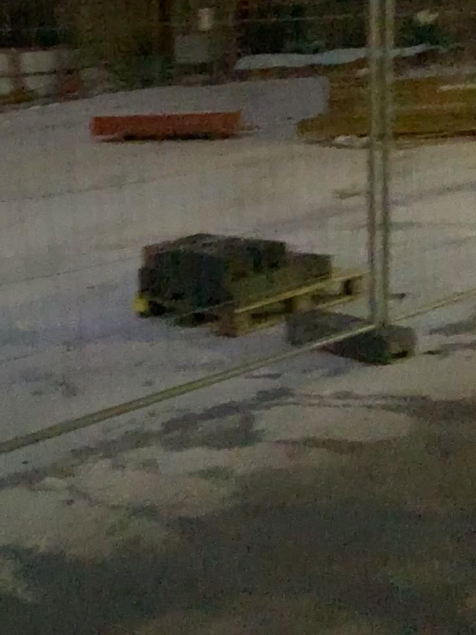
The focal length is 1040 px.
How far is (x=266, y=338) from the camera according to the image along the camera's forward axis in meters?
4.59

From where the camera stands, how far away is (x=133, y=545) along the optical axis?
10.7 feet

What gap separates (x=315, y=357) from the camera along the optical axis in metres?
4.78

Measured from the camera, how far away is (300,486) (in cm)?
367

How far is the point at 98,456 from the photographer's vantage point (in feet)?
12.9

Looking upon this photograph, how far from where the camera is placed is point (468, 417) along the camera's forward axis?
4.28 metres

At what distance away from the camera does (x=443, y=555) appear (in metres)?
3.18
